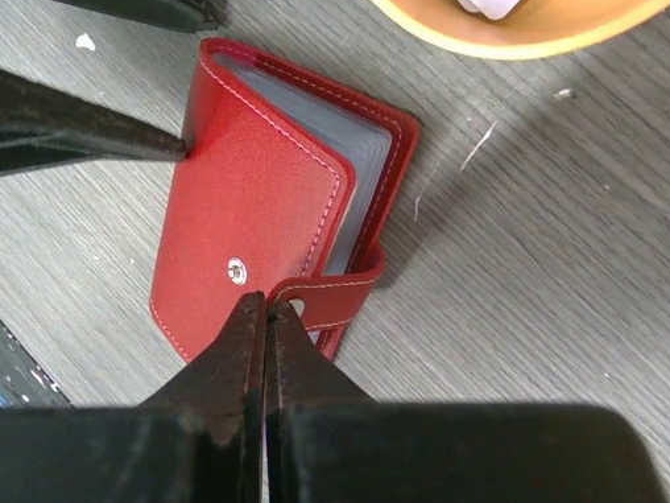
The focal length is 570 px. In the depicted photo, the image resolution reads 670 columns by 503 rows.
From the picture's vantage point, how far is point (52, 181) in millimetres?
251

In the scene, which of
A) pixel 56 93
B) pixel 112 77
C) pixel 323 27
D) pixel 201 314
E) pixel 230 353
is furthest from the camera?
pixel 112 77

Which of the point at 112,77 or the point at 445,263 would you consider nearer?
the point at 445,263

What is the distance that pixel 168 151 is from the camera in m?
0.167

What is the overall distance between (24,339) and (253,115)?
240mm

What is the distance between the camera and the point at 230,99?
0.162 m

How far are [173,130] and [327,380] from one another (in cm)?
14.7

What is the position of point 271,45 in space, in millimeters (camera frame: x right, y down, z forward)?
(-20, -65, 178)

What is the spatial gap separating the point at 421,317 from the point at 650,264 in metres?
0.067

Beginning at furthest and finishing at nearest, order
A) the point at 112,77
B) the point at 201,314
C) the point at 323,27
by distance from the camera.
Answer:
the point at 112,77 > the point at 201,314 > the point at 323,27

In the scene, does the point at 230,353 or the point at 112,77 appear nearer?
the point at 230,353

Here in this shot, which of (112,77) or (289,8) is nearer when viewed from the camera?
(289,8)

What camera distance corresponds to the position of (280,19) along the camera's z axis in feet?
0.568

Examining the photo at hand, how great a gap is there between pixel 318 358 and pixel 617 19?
0.255 feet

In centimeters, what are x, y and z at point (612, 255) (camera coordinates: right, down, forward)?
(7.3, 0.1, 15.9)

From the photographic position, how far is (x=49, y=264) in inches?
10.88

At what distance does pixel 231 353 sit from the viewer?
102mm

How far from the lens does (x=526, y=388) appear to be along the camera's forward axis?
18.5 cm

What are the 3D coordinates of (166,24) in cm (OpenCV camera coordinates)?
(-5.5, -7.5, 18.1)

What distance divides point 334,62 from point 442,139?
0.040 metres

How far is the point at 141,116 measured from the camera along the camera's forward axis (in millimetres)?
212

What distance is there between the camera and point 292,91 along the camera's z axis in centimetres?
16.8

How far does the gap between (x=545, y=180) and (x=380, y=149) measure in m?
0.045
